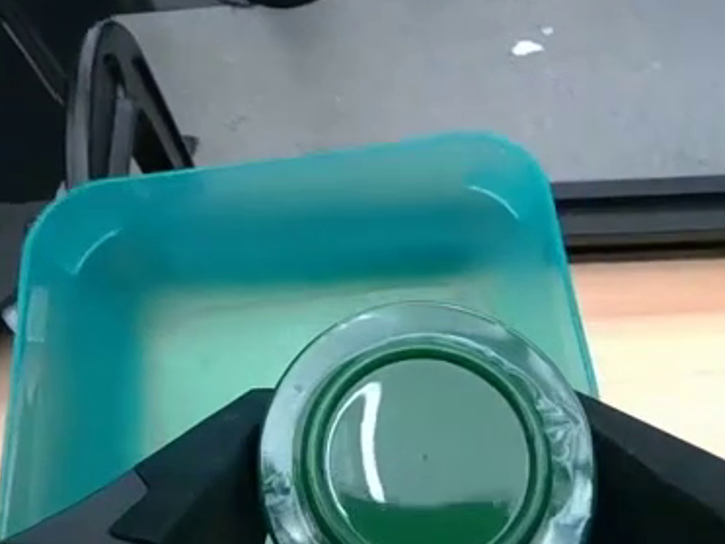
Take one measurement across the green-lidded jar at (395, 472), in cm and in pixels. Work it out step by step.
True size ≈ 4.0 cm
Opposite edges: (262, 472), (591, 472)
Apparent size = 591 - 262 = 329 px
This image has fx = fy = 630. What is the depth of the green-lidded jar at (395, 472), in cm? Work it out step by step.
Distance from the camera = focal length * true size / apparent size = 630 * 4.0 / 329 = 7.7 cm
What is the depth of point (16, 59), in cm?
109.1
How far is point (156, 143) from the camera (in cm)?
24.9
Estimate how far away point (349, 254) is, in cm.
17.9
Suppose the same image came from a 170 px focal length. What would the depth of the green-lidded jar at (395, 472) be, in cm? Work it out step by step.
Distance from the camera = focal length * true size / apparent size = 170 * 4.0 / 329 = 2.1 cm
